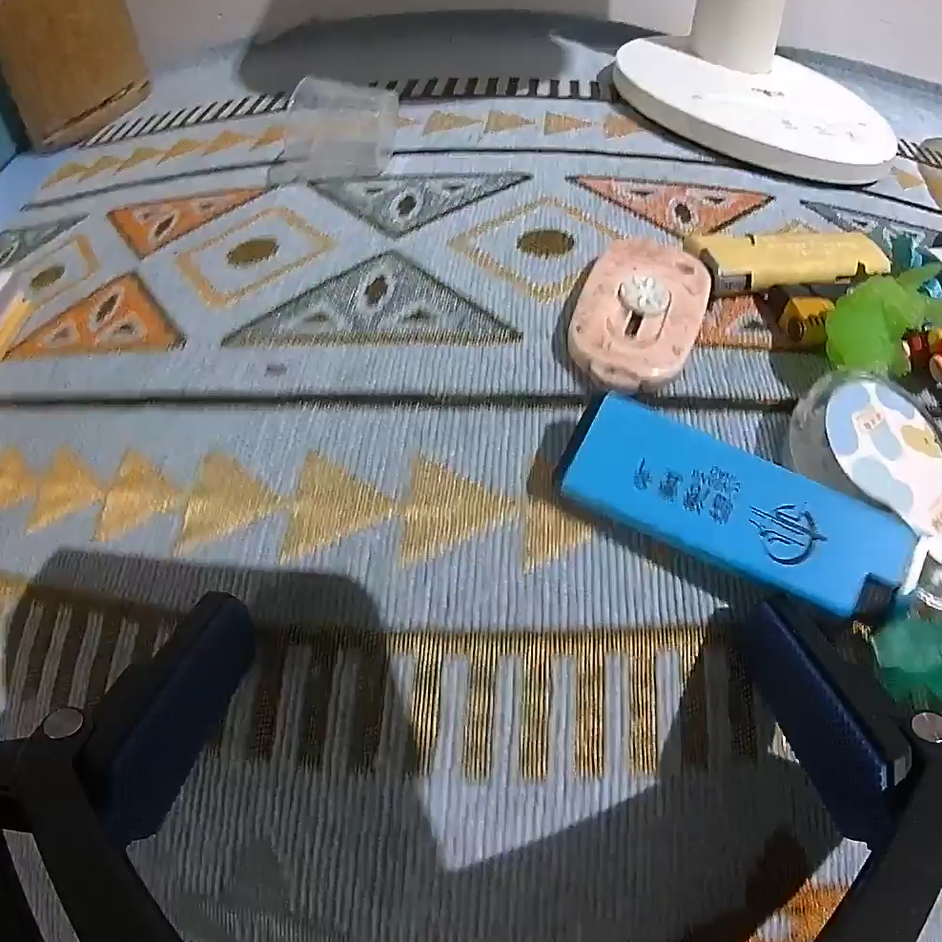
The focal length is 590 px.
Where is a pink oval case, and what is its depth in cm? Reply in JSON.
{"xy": [640, 312], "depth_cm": 15.1}
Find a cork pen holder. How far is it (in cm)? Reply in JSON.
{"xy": [62, 32], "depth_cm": 21.2}
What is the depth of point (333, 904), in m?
0.080
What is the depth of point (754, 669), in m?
0.101
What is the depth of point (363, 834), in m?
0.088
